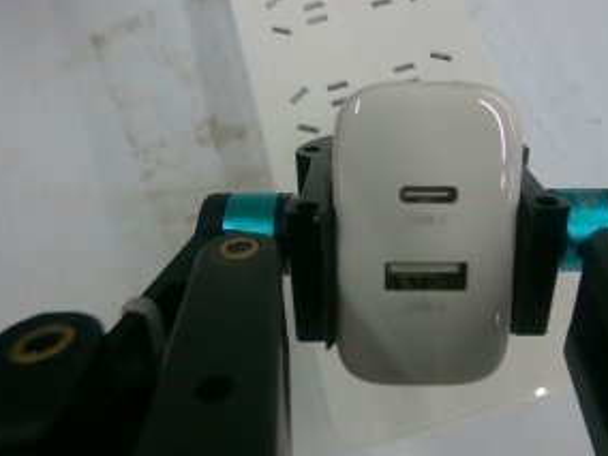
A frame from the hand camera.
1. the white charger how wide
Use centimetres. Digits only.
3.4
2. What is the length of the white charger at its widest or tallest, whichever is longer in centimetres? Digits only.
5.9
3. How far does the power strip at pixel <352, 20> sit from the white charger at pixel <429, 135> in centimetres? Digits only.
10.3
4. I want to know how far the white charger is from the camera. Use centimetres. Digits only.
8.9
